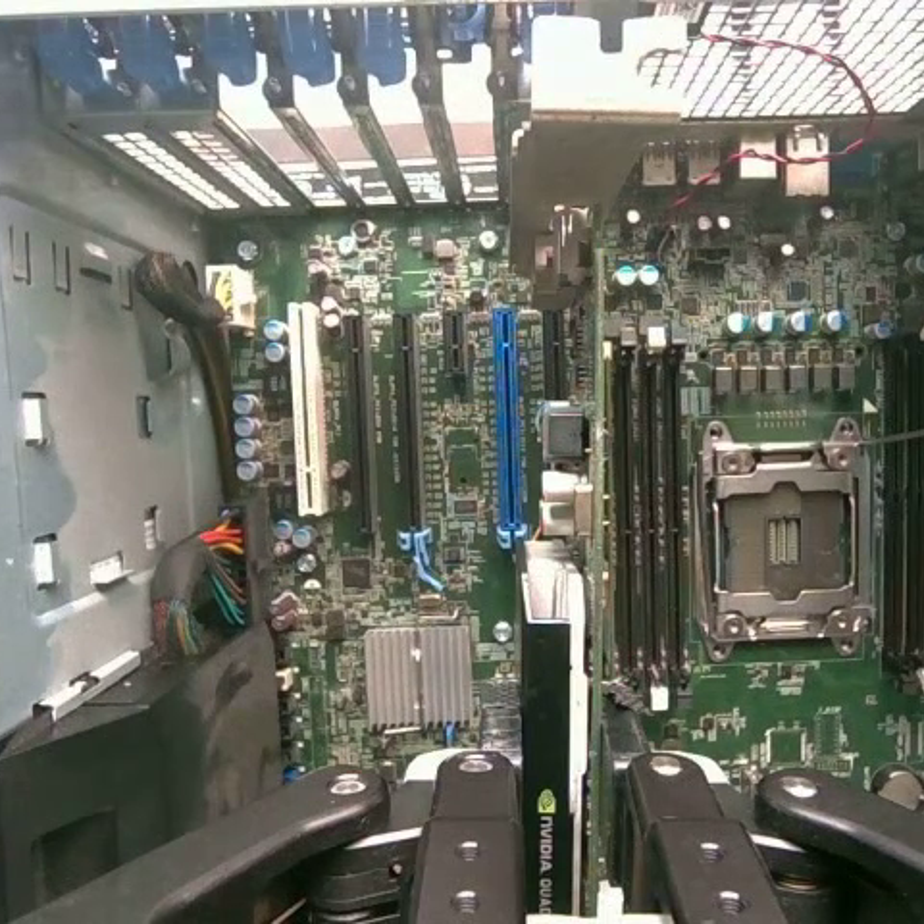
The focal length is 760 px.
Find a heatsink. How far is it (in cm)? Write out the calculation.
Location: (418, 676)
Edge pixels: (367, 679), (471, 673)
Apparent size = √((471 - 367)² + (679 - 673)²) = 104 px
Actual size ≈ 4.4 cm
Depth = focal length · actual size / apparent size = 760 · 4.4 / 104 = 32.2 cm
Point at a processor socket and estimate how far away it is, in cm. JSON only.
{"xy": [784, 539], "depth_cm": 32.3}
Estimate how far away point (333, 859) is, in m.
0.092
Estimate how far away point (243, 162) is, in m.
0.249
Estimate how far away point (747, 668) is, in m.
0.329
